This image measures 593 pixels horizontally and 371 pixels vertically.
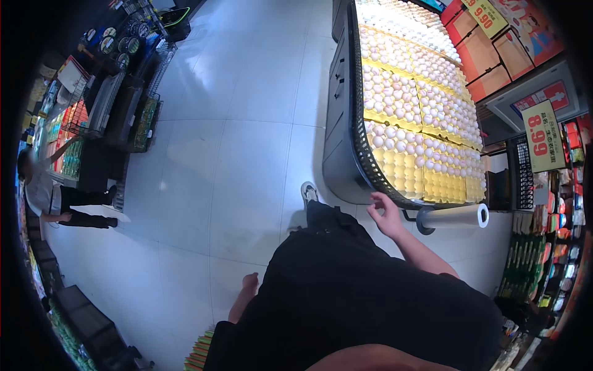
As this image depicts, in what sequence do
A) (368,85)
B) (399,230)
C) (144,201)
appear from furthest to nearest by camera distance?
(144,201) > (368,85) > (399,230)

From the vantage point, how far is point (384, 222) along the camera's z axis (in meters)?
0.492

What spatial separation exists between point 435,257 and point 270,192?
52.72 inches

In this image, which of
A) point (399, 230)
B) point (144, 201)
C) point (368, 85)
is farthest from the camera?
point (144, 201)

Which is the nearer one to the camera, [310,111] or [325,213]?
[325,213]

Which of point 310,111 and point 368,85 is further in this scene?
point 310,111

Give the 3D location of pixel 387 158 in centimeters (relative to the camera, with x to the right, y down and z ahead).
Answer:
(30.5, -10.8, 67.6)

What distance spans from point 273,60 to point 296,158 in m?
1.060

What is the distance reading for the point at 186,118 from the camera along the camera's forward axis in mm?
1536

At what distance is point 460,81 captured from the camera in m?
0.793

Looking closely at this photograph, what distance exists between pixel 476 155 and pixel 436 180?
1.187 ft

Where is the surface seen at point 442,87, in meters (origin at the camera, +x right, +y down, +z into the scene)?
(0.743, -0.548, 0.743)

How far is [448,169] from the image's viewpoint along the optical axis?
2.284 ft

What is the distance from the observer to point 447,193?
689mm

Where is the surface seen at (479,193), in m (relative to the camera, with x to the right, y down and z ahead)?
(0.915, 0.036, 0.705)

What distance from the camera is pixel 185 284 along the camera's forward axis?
4.944ft

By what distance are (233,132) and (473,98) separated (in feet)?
6.233

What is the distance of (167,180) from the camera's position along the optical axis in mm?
1499

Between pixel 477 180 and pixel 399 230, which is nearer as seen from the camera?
pixel 399 230

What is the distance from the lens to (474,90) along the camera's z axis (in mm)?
755

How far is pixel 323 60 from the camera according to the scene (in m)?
1.672

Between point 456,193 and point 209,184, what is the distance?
1.769 meters

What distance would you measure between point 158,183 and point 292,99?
1562 millimetres
